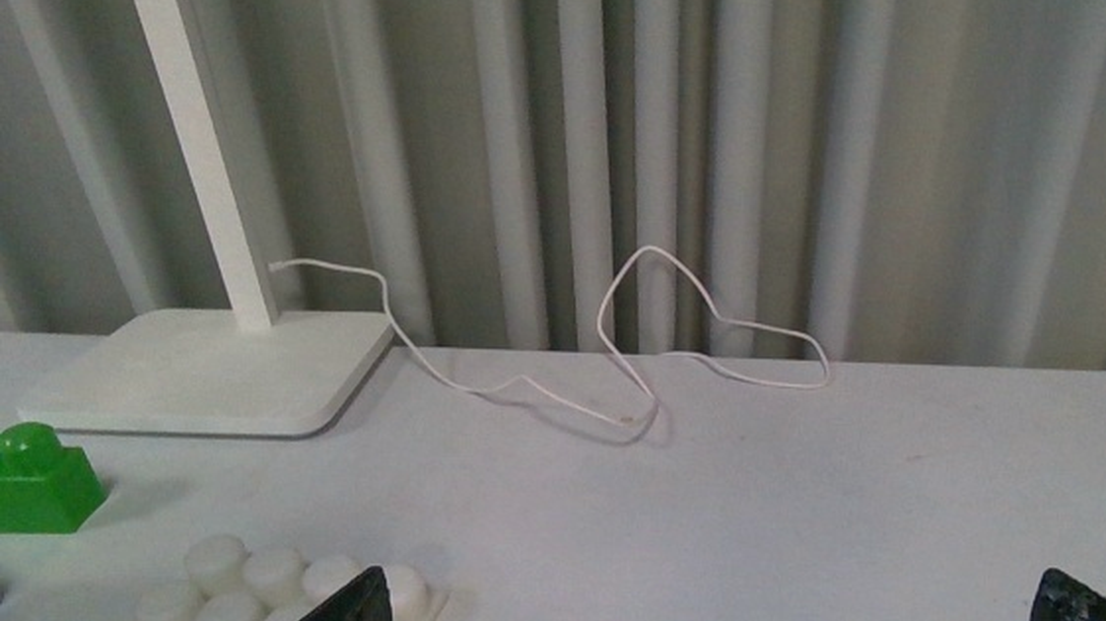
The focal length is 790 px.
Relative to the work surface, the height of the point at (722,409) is 0.0cm.
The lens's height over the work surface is 27.0cm.
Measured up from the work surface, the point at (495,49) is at 20.3cm.
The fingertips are 19.8cm off the work surface.
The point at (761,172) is 12.6cm above the work surface.
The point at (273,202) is 9.9cm above the work surface.
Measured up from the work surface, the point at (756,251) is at 7.1cm.
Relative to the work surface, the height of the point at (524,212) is 9.4cm.
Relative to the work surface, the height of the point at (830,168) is 12.9cm.
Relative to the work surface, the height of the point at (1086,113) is 16.9cm.
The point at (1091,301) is 2.9cm above the work surface.
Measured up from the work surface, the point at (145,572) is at 0.0cm.
